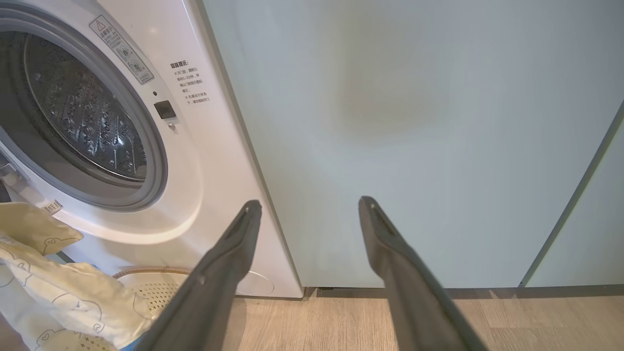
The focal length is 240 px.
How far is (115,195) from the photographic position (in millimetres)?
451

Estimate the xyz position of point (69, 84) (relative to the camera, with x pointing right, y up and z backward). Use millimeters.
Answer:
(-406, 155, -374)

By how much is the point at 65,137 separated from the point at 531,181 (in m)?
0.818

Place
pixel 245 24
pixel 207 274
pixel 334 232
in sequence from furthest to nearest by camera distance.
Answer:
1. pixel 334 232
2. pixel 245 24
3. pixel 207 274

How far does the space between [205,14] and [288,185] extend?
8.64 inches

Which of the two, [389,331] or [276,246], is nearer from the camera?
[276,246]

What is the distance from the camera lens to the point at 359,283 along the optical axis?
0.480 meters

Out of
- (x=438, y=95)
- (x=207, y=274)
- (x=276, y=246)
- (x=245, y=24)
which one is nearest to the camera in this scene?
(x=207, y=274)

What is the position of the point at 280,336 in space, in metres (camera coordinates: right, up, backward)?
(-0.070, -0.353, -0.519)

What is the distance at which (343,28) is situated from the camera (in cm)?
21.8

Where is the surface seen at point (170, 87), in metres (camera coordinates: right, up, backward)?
(-0.165, 0.104, -0.270)

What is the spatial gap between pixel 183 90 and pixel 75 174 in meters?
0.390

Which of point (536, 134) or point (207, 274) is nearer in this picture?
point (207, 274)

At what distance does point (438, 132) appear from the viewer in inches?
10.71

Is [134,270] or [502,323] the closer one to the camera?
[502,323]

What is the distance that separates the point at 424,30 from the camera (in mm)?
213

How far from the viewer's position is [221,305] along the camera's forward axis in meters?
0.065

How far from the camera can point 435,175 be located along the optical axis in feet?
1.010

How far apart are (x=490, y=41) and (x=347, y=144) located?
0.170 meters

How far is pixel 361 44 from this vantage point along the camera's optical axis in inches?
8.86

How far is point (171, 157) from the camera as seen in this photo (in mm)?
361

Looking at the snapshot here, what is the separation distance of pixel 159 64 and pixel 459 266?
1.780ft

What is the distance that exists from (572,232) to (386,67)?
0.396 meters
